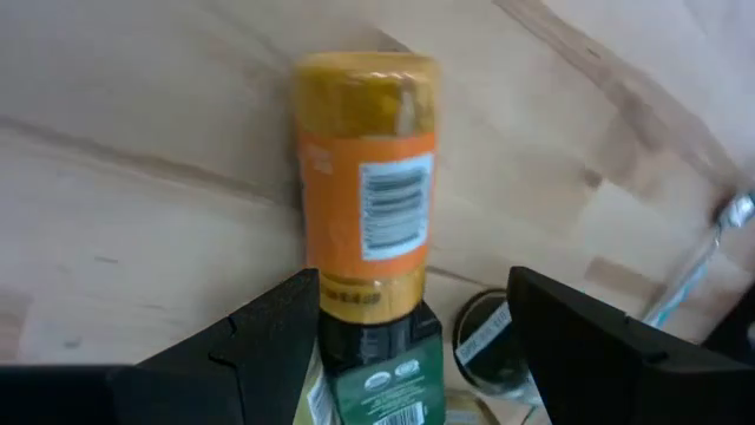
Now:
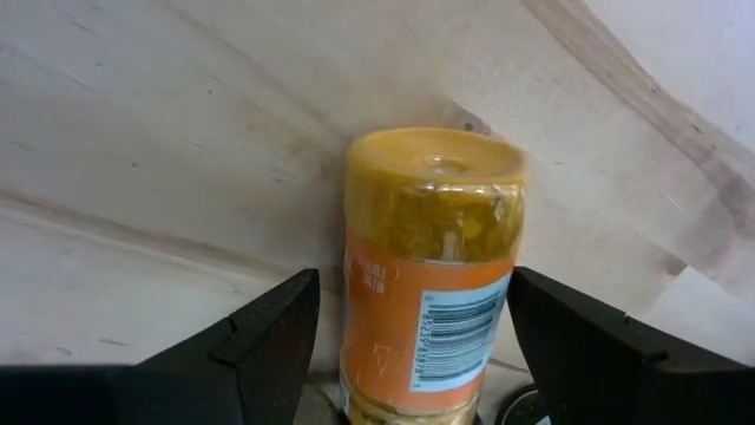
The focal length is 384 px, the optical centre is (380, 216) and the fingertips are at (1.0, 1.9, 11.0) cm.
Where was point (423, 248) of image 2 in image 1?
[357, 128]
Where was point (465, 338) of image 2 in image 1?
[402, 207]
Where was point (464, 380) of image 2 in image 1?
[408, 248]
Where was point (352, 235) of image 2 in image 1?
[302, 133]
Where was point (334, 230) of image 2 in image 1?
[289, 151]
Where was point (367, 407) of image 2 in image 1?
[333, 287]
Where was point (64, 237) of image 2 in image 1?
[66, 160]
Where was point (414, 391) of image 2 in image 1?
[366, 259]
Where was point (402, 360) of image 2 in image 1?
[352, 233]
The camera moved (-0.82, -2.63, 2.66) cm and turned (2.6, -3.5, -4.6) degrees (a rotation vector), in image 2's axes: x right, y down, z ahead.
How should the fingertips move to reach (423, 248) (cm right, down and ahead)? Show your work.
Same point in image 1: (357, 128)
Lens distortion: small
With the camera's turn undone = (357, 128) rotated by (-2.6, 3.5, 4.6) degrees = (387, 146)
Parallax in y = 146 − 248 = -102 px
Pixels from centre = 146 − 216 = -70 px
Depth = (focal length × move down − pixels from centre × move ahead) ÷ parallax = (384 × (-2.63) − (-70) × 2.66) ÷ (-102) = (-1009.92 − (-186.2)) ÷ (-102) = -823.72 ÷ (-102) = 8.1 cm
Right of the camera = (x − centre x) × depth ÷ focal length = (423 − 380) × 8.1 ÷ 384 = 0.9 cm
Down from the camera = (y − centre y) × depth ÷ focal length = (248 − 216) × 8.1 ÷ 384 = 0.7 cm
Offset = (right, down, depth) − fingertips = (0.9, 0.7, 8.1) − (1.0, 1.9, 11.0) = (-0.1, -1.2, -2.9) cm
Is that point where the fingertips would close? no
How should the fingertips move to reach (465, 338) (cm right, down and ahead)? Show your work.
Same point in image 1: (402, 207)
Lens distortion: small
With the camera's turn undone = (402, 207) rotated by (-2.6, 3.5, 4.6) degrees = (426, 227)
Parallax in y = 227 − 338 = -111 px
Pixels from centre = 227 − 216 = 11 px
Depth = (focal length × move down − pixels from centre × move ahead) ÷ parallax = (384 × (-2.63) − 11 × 2.66) ÷ (-111) = (-1009.92 − 29.26) ÷ (-111) = -1039.18 ÷ (-111) = 9.4 cm
Right of the camera = (x − centre x) × depth ÷ focal length = (465 − 380) × 9.4 ÷ 384 = 2.1 cm
Down from the camera = (y − centre y) × depth ÷ focal length = (338 − 216) × 9.4 ÷ 384 = 3.0 cm
Offset = (right, down, depth) − fingertips = (2.1, 3.0, 9.4) − (1.0, 1.9, 11.0) = (1.1, 1.1, -1.6) cm
Is that point where the fingertips would close? yes
